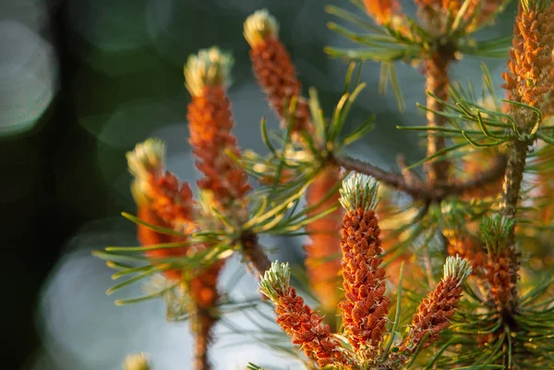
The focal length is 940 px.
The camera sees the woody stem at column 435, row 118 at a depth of 10.4 in.
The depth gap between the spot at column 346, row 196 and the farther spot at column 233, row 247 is 1.9 in.
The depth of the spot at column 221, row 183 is 10.0 in.
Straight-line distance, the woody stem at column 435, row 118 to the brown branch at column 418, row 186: 0.8 in.
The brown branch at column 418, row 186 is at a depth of 10.3 in.
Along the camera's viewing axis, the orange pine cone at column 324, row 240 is 11.5 in out.
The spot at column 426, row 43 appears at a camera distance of 10.2 in.
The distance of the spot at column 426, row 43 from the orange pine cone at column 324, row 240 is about 2.8 in.
